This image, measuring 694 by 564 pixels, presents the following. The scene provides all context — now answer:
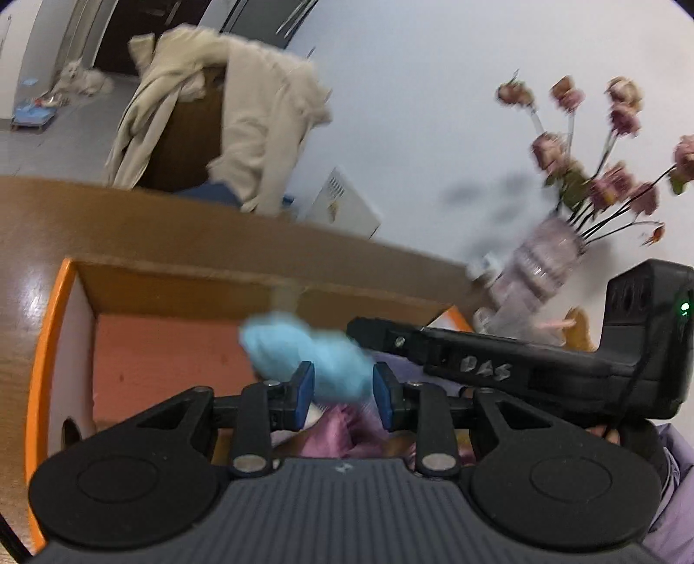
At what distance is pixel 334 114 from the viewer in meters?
1.41

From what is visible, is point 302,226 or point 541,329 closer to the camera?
point 302,226

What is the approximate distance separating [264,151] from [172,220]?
0.56 metres

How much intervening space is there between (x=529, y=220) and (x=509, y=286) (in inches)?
8.69

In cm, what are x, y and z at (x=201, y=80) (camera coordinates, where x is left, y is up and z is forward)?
(35.1, 50.7, 61.0)

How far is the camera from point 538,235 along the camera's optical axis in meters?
0.57

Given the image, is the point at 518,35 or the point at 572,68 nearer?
the point at 572,68

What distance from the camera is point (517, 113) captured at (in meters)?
0.71

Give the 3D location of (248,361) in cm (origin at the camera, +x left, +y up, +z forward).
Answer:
(6.0, -4.5, 19.3)

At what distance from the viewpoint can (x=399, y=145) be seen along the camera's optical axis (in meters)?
1.07

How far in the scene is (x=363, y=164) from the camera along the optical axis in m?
1.21

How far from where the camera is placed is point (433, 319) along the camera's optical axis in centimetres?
31.9

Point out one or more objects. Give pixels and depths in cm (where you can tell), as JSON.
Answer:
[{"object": "light blue plush toy", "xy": [304, 356]}, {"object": "pink block", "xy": [165, 356], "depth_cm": 16.2}, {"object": "open cardboard box", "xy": [48, 330]}]

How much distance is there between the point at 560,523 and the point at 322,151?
62.42 inches

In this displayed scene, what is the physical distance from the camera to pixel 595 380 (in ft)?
0.28

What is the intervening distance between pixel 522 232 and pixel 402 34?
1.05 meters

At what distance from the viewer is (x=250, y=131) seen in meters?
0.73

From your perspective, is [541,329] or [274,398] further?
[541,329]
